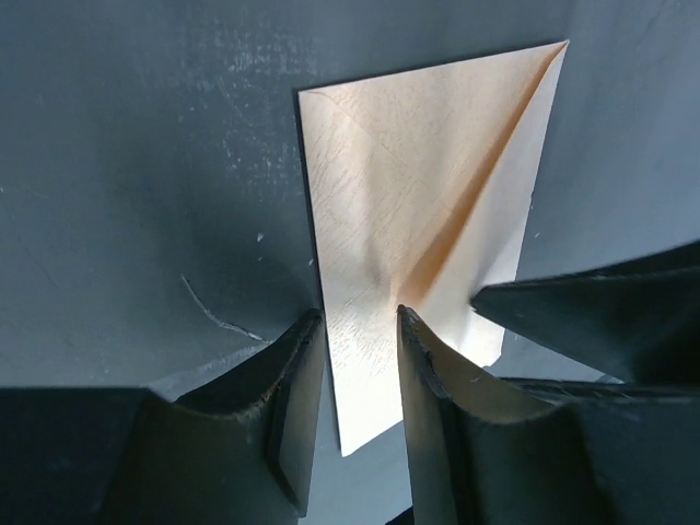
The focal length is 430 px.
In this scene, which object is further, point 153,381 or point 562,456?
point 153,381

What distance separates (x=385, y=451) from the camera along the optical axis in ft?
0.746

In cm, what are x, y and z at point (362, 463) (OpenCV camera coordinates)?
(0.4, 10.3, 21.9)

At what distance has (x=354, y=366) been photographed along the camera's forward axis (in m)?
0.177

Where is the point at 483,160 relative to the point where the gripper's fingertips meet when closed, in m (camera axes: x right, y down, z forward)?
(0.048, -0.058, 0.013)

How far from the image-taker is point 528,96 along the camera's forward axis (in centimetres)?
16.1

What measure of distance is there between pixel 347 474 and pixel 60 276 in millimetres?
169

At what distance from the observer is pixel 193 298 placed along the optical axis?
4.74 inches

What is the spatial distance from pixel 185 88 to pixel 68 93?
2.3 cm

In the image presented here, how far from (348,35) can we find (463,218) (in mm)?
86

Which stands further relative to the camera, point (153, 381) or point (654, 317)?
point (654, 317)

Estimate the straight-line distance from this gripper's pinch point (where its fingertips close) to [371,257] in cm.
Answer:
2.2

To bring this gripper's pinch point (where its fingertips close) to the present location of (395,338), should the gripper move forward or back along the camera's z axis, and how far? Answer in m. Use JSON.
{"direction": "forward", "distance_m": 0.034}

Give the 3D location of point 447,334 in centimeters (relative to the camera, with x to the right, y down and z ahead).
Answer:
(4.4, 3.4, 20.3)

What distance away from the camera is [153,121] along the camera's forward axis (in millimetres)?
95

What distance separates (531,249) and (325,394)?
0.408 ft

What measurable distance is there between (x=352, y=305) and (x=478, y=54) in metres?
0.096

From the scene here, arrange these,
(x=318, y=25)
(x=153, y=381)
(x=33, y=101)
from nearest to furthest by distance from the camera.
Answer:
(x=33, y=101) → (x=318, y=25) → (x=153, y=381)

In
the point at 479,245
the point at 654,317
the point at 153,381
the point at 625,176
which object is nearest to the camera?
the point at 153,381

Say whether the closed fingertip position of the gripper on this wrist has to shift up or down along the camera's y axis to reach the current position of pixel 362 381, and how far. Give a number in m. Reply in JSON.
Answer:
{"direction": "down", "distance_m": 0.032}

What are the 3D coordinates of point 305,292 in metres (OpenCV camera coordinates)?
(-0.017, 0.010, 0.143)

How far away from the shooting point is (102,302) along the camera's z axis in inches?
4.19

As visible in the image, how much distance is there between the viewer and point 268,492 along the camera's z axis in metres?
0.067

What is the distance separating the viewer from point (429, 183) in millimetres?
152

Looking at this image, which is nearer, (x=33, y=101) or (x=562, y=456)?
(x=562, y=456)

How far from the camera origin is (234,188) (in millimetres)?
113

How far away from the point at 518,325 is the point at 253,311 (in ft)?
0.355
